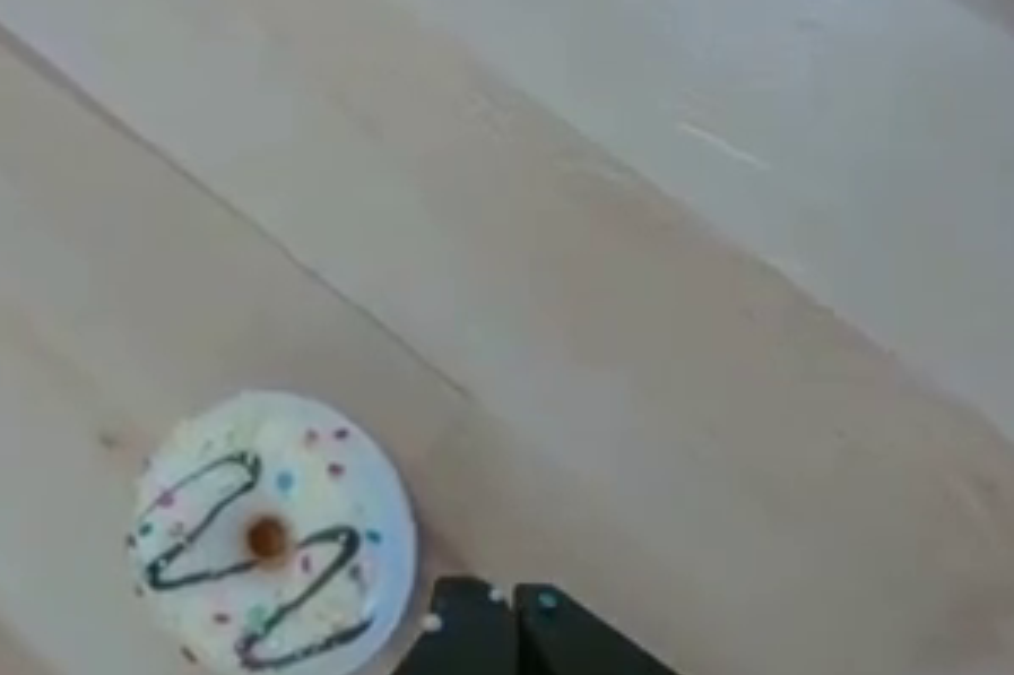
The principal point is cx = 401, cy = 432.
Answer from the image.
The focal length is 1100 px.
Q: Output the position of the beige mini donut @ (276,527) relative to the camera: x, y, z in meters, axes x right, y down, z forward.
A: [-0.019, 0.014, 0.176]
